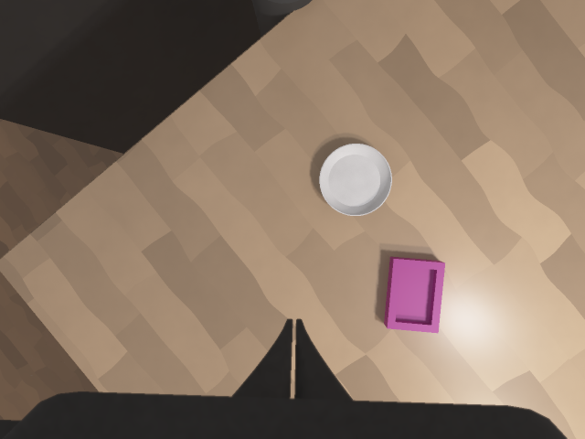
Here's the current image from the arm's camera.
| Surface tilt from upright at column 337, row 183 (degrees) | 90 |
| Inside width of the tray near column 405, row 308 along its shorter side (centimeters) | 4.1 |
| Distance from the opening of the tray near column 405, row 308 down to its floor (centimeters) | 0.8 |
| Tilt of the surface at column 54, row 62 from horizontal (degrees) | 90 |
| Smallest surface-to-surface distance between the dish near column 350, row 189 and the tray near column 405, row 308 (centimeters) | 5.7 |
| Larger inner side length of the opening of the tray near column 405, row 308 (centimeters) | 6.3 |
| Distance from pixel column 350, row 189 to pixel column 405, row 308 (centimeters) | 15.1 |
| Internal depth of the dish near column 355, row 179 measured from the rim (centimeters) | 1.0 |
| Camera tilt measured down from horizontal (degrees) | 87 |
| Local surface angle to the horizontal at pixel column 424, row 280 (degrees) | 0 |
